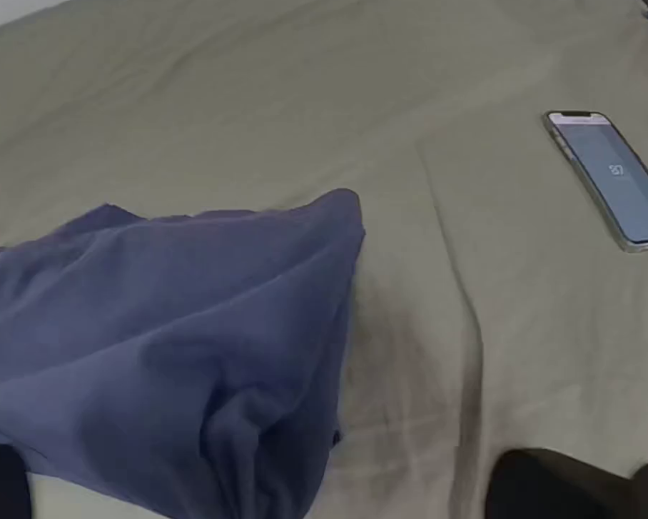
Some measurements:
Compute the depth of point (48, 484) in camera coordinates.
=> approx. 15.0 cm
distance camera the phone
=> approx. 26.0 cm
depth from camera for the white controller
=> not in this picture
